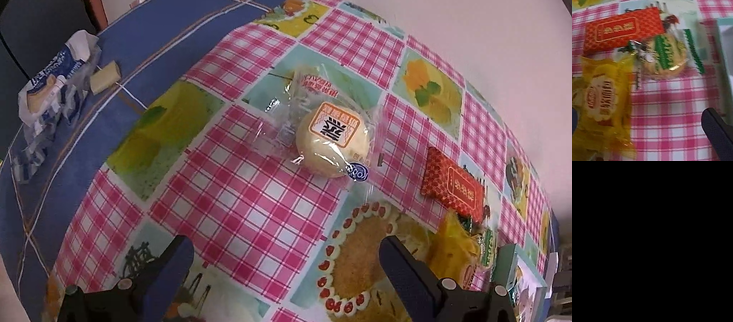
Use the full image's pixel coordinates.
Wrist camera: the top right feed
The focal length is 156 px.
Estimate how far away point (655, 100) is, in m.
0.17
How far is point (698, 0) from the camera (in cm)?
21.4
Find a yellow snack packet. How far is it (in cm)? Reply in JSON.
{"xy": [605, 97], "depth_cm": 13.3}
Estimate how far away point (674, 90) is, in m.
0.17
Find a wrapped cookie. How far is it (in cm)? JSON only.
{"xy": [664, 57], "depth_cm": 16.4}
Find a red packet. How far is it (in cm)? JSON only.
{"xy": [624, 31], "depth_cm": 20.3}
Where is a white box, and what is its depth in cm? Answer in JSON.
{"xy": [731, 52], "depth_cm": 14.9}
